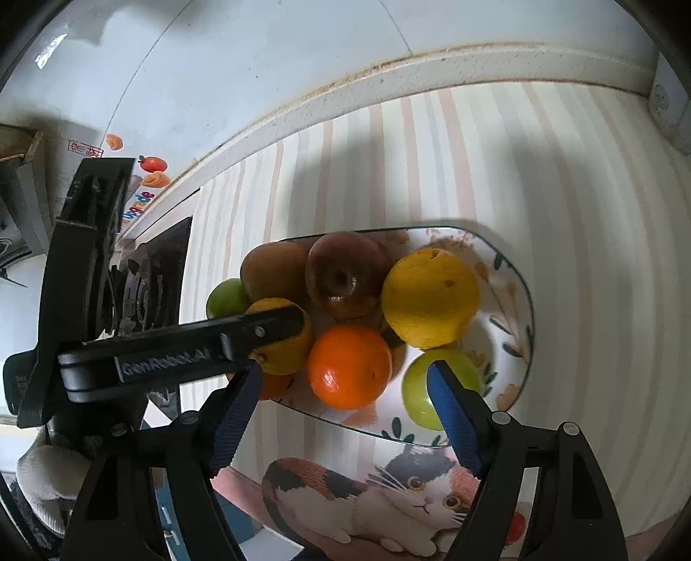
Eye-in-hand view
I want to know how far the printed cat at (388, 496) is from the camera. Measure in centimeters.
About 19.3 centimeters

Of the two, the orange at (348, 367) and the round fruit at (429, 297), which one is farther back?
The orange

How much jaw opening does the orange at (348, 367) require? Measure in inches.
About 2.2 inches

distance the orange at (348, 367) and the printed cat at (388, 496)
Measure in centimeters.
About 15.0 centimeters

